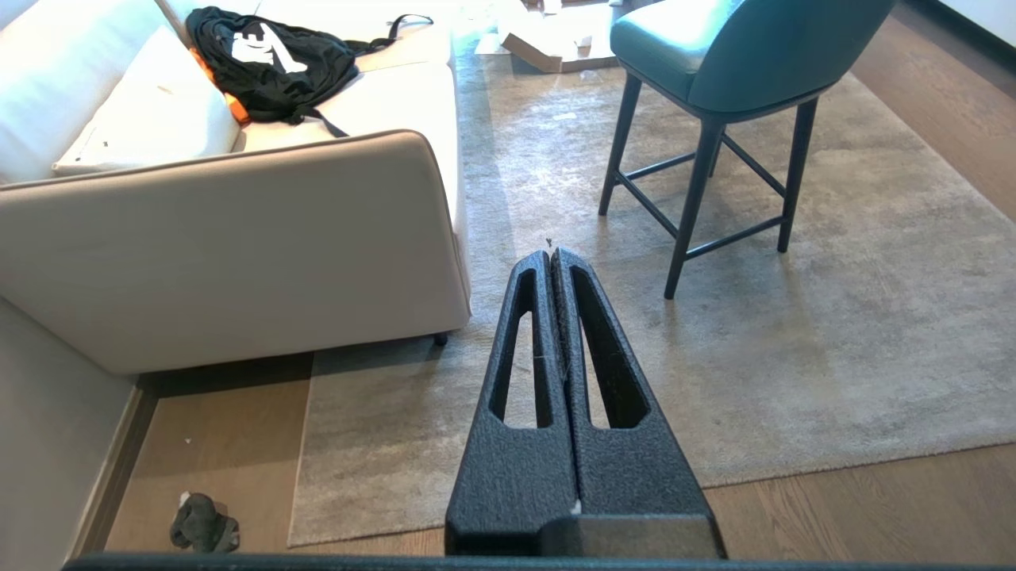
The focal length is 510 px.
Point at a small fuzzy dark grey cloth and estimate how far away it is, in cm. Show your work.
Position in the image: (202, 523)
Opposite edges: (175, 517), (239, 531)
Size in the image = sqrt((239 - 175)^2 + (531 - 517)^2) = 66 px
Physical size ≈ 12.9 cm
Distance = focal length * physical size / size in the image = 510 * 12.9 / 66 = 99.7 cm
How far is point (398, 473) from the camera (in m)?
1.123
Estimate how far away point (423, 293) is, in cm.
106.6
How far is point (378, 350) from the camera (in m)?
1.327
